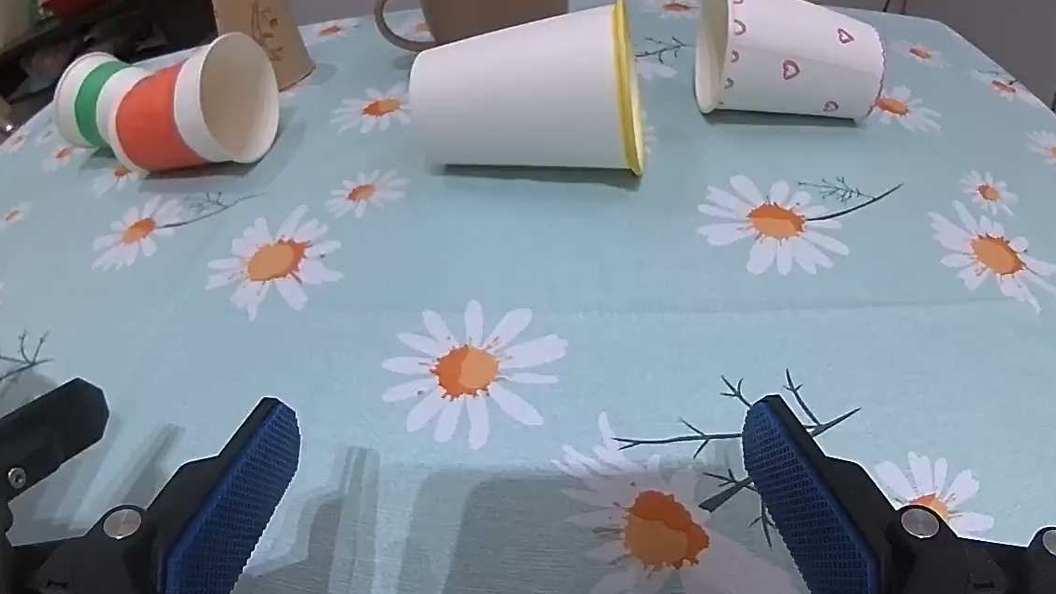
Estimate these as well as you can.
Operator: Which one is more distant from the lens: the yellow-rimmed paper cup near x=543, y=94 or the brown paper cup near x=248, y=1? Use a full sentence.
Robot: Comparing the yellow-rimmed paper cup near x=543, y=94 with the brown paper cup near x=248, y=1, the object at greater depth is the brown paper cup.
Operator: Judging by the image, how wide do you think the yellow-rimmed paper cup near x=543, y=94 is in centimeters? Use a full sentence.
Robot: The yellow-rimmed paper cup near x=543, y=94 is approximately 5.8 centimeters in width.
